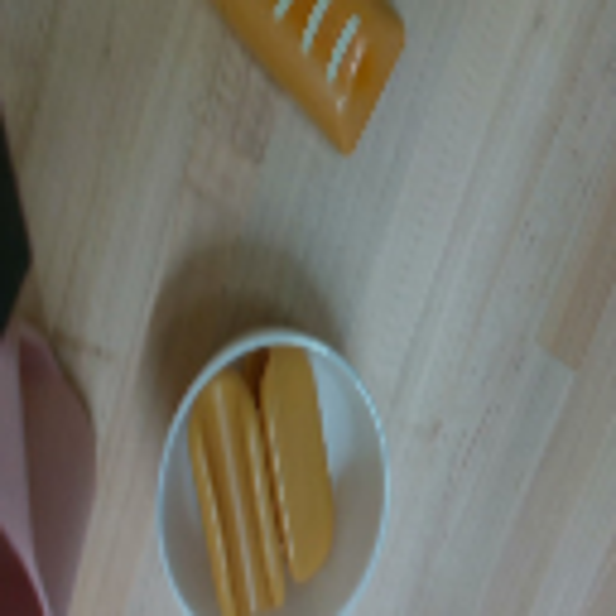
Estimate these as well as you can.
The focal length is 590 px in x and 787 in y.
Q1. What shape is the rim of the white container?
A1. The rim is round, looking slightly oval from this angle.

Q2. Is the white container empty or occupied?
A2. Occupied

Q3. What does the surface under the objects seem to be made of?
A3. Light-coloured wood

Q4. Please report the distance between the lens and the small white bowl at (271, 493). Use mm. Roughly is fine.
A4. 289 mm

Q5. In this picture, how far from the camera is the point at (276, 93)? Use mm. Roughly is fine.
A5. 280 mm

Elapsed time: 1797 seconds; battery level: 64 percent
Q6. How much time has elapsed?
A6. 1797 seconds

